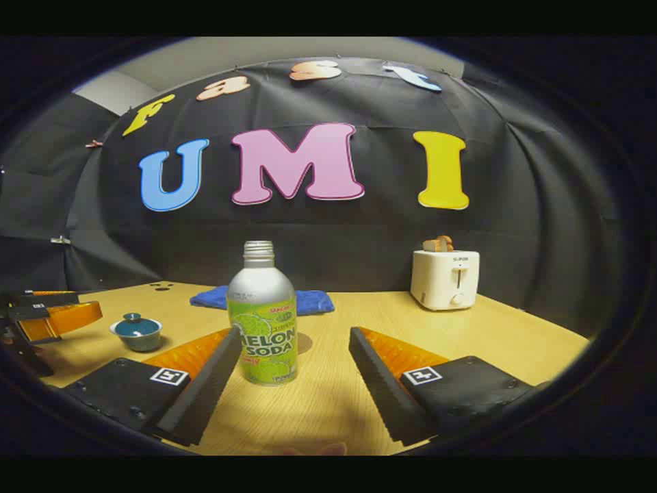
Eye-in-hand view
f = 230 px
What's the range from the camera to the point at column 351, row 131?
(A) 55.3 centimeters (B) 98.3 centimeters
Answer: (A)
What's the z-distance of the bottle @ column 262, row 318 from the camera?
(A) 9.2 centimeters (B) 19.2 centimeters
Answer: (B)
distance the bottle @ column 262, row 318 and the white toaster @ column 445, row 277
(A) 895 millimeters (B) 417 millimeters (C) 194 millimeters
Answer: (B)
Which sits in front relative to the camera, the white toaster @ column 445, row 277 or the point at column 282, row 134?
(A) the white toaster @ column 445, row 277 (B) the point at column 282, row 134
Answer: (A)
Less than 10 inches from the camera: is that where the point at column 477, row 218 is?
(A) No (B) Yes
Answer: (A)
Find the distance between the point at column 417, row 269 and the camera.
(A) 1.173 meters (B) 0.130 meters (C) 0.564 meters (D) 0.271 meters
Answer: (C)
